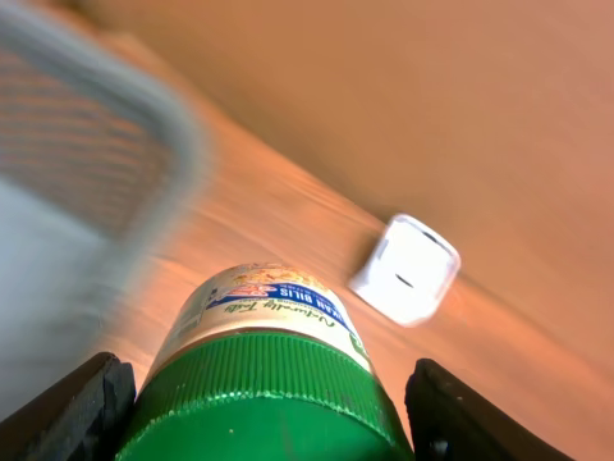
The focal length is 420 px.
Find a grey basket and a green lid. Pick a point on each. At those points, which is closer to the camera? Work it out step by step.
Grey basket: at (27, 147), depth: about 43.9 cm
Green lid: at (264, 396), depth: about 7.3 cm
Depths: 7.3 < 43.9
Answer: green lid
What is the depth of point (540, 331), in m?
0.730
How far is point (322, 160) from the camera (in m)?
0.688
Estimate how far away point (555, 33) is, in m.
0.408
